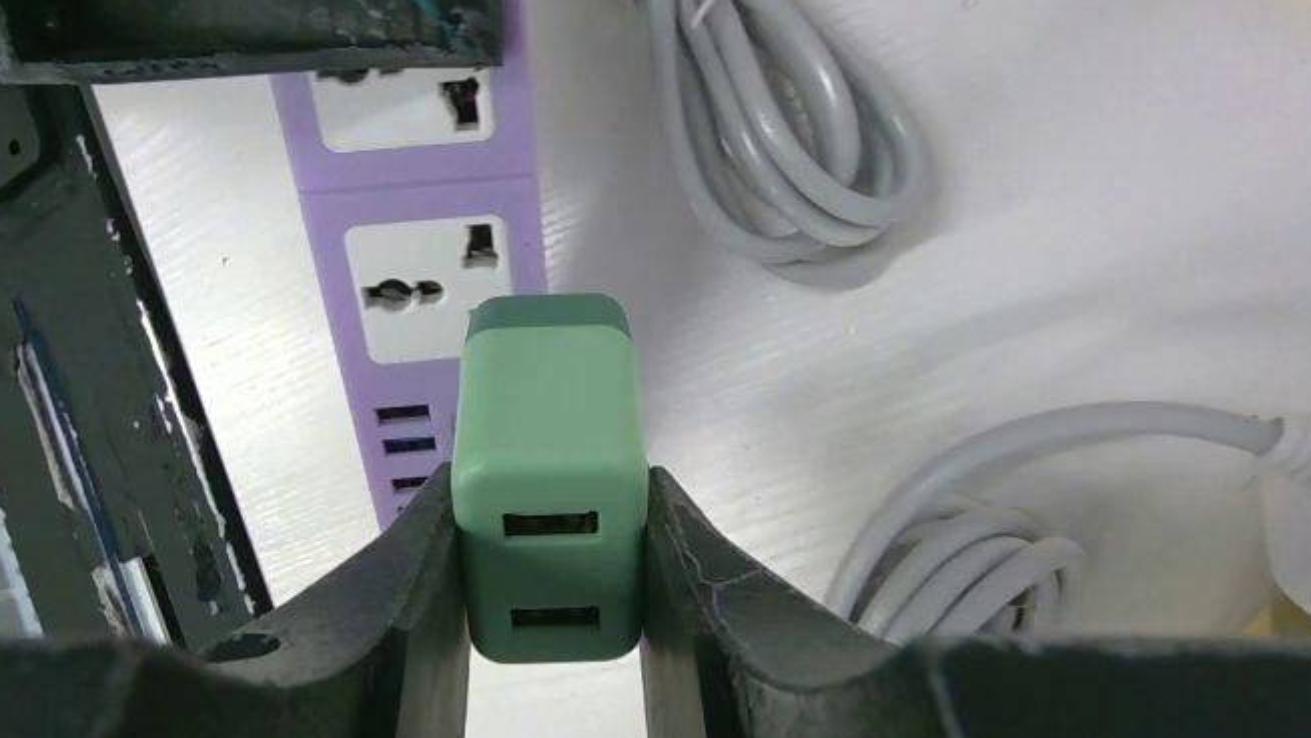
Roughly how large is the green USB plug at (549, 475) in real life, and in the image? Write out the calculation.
Physical size ≈ 5.5 cm
Edges: (549, 295), (549, 662)
Apparent size = 662 − 295 = 367 px
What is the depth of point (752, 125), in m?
0.21
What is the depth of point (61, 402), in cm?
34.8
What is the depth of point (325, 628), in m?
0.08
